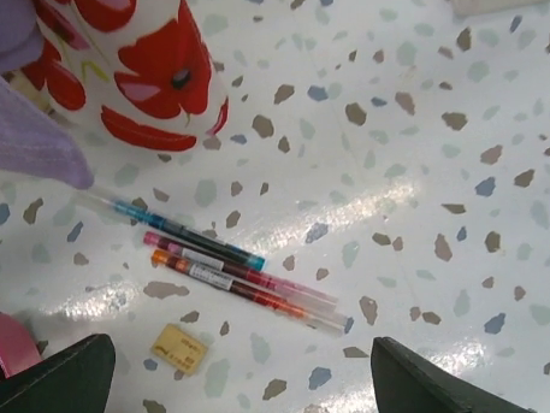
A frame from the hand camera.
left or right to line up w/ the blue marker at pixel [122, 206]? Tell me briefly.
Left, no doubt.

